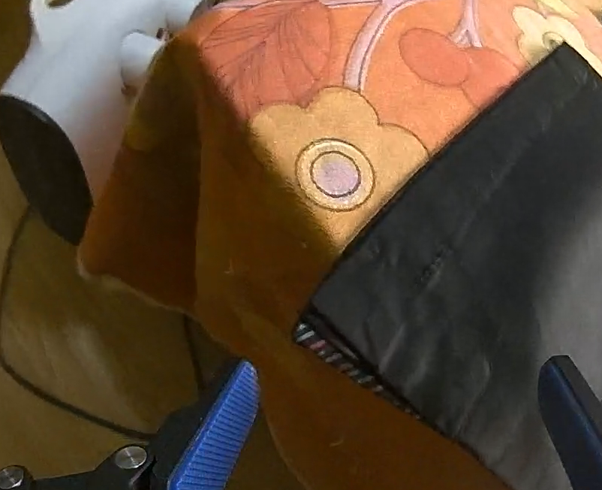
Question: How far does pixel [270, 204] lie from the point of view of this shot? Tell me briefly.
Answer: About 141 millimetres from the camera.

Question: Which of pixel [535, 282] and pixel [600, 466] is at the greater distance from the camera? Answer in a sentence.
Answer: Pixel [535, 282] is more distant.

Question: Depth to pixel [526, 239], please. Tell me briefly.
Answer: Maybe 135 millimetres.

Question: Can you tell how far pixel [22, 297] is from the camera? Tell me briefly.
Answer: Approximately 407 millimetres.

